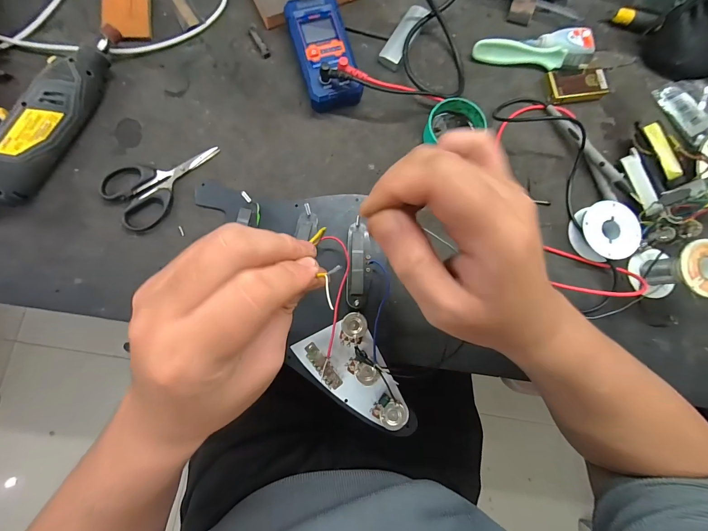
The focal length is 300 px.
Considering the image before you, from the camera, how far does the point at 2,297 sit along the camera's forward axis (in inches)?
11.29

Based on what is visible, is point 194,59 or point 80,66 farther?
point 194,59

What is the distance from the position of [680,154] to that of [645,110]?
81 millimetres

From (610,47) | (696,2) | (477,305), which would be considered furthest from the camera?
(610,47)

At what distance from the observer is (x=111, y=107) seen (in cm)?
31.7

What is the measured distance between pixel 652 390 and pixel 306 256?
0.997 ft

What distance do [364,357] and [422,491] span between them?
199mm

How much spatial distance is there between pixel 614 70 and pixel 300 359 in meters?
0.494

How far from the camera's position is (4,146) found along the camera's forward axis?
0.267 metres

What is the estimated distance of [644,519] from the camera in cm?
23.2

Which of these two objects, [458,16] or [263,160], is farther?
[458,16]

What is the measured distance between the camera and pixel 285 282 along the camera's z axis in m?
0.142

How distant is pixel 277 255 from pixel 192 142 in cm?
24.7

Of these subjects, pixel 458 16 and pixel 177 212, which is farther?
pixel 458 16

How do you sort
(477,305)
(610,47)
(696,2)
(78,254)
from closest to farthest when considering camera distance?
1. (477,305)
2. (78,254)
3. (696,2)
4. (610,47)

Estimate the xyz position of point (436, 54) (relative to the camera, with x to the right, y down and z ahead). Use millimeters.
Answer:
(97, -247, 357)

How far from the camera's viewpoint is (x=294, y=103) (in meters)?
0.335

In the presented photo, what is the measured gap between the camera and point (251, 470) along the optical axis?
0.403 m

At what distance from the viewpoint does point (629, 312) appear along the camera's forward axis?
330 mm

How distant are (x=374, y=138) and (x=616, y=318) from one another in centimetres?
32.8

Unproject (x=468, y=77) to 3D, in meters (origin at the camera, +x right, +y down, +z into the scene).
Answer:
(0.133, -0.219, 0.354)

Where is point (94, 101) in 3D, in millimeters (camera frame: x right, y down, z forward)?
(-262, -166, 308)

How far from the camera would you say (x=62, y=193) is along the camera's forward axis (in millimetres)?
299
